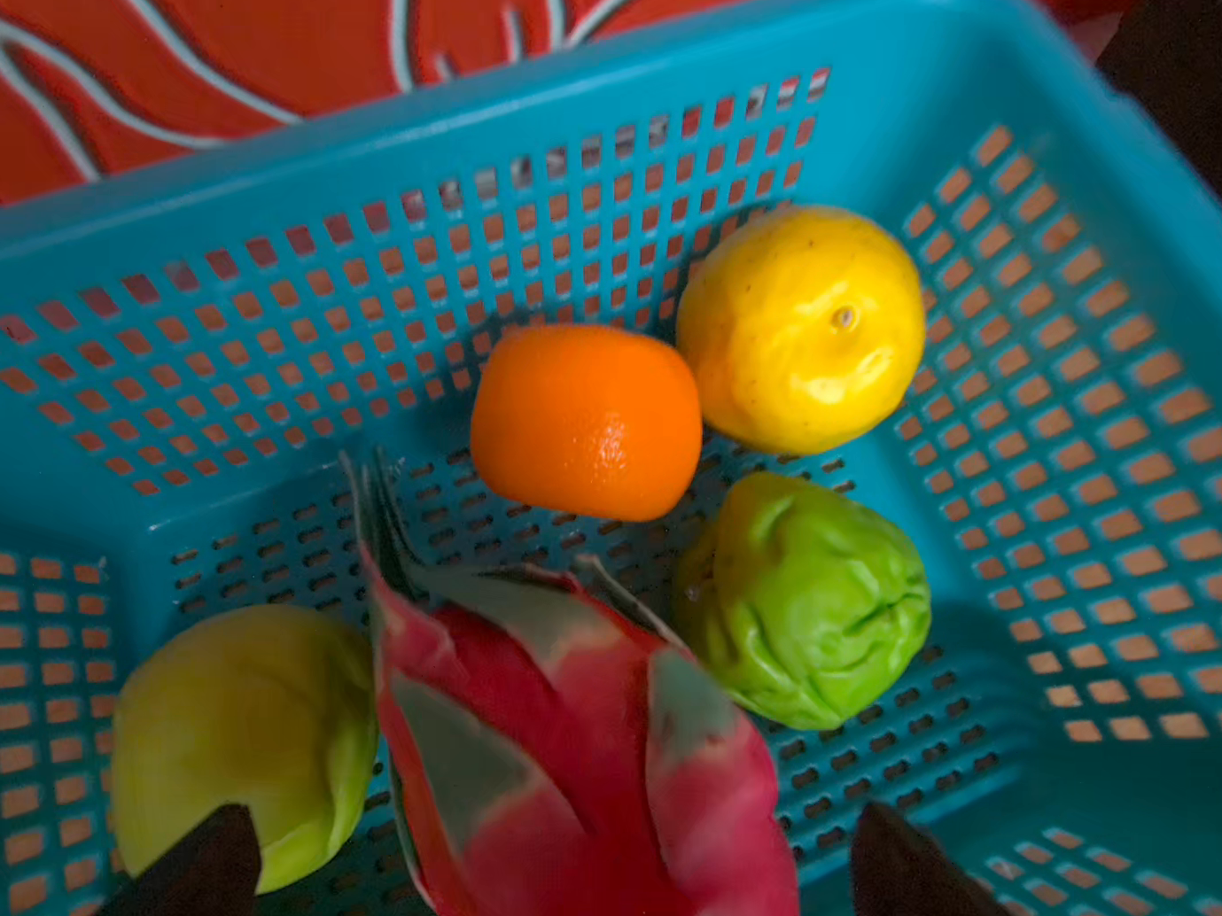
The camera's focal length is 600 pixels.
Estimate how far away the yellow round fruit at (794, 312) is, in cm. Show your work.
Actual span ≈ 7.1 cm
Edges: (751, 220), (854, 437)
Span in the image = √((854 - 751)² + (437 - 220)²) = 240 px
Depth = focal length × actual span / span in the image = 600 × 7.1 / 240 = 17.8 cm
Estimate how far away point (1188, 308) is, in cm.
14.6
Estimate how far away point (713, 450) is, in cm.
23.6
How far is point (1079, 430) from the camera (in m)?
0.173
